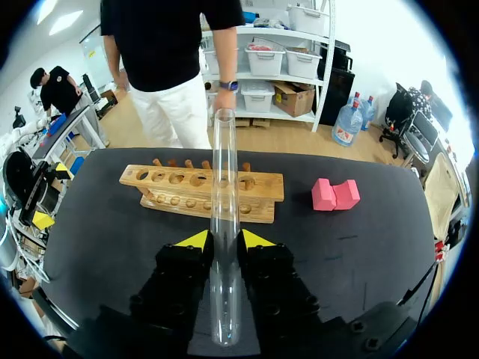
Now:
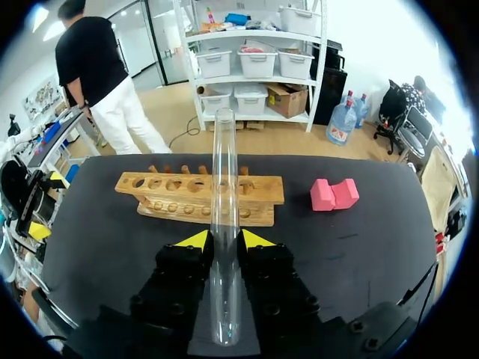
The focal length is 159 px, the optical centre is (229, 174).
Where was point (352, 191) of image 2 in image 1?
[354, 192]
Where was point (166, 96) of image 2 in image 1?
hidden
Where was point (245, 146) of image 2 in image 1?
[251, 144]
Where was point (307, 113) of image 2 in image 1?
[314, 112]
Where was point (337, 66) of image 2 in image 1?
[344, 66]
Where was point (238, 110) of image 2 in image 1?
[244, 107]
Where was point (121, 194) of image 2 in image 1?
[125, 186]
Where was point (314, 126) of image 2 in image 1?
[320, 126]
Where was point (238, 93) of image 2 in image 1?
[245, 91]
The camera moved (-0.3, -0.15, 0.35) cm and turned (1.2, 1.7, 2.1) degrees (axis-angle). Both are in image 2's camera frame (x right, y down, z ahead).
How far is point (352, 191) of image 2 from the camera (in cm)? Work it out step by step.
Same point in image 1: (354, 192)
Lens distortion: too large to triangulate
Depth ≈ 21.0 cm
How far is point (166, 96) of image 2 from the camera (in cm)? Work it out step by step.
Same point in image 1: hidden, so can't triangulate
Depth ≈ 247.5 cm
